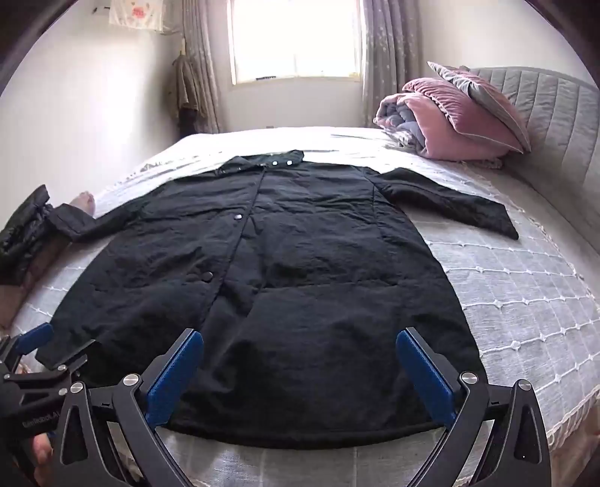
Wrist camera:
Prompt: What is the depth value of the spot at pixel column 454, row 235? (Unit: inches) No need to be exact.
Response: 14 inches.

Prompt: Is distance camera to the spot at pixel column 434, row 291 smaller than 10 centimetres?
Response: no

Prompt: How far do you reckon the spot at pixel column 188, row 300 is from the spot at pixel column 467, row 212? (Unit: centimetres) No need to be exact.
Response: It comes to 53 centimetres.

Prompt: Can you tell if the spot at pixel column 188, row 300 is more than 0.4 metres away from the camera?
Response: no

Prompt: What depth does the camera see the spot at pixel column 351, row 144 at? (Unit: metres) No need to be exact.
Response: About 0.91 metres from the camera.

